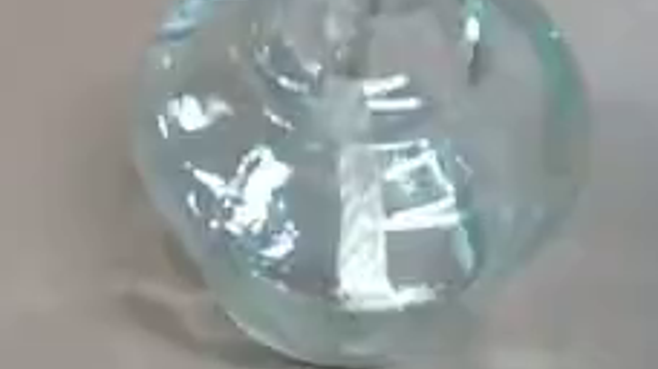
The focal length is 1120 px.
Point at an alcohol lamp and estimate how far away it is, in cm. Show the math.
Location: (365, 131)
Edges: (165, 229), (541, 3)
Size in the image = √((541 − 165)² + (229 − 3)²) = 439 px
Physical size ≈ 7.8 cm
Depth = focal length × physical size ÷ size in the image = 1120 × 7.8 ÷ 439 = 19.9 cm
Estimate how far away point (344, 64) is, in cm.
18.1
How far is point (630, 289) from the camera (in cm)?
22.3
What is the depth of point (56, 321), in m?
0.21
